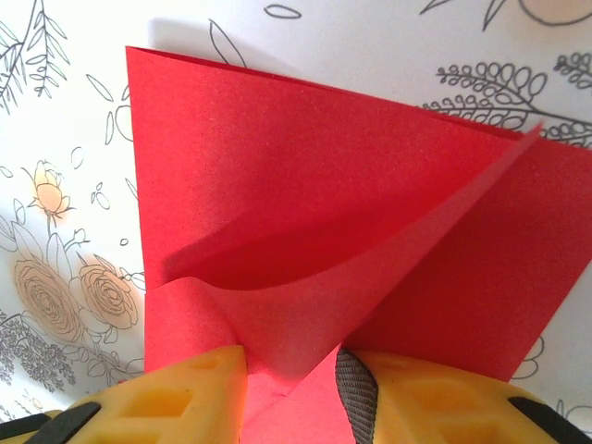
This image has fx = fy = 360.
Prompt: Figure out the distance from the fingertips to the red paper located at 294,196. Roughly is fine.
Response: 4 centimetres

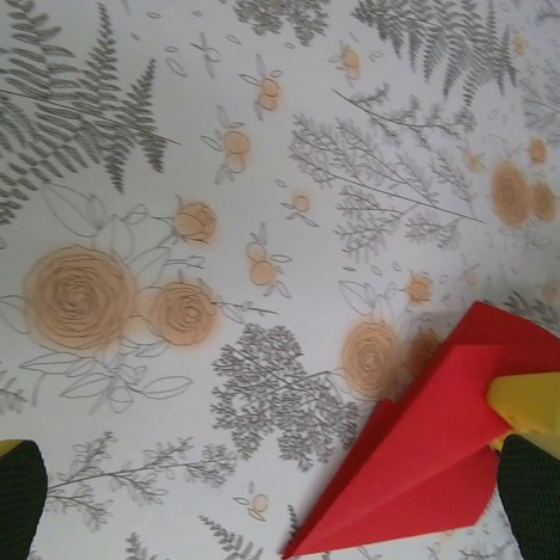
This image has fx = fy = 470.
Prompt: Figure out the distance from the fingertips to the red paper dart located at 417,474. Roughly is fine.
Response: 17 centimetres

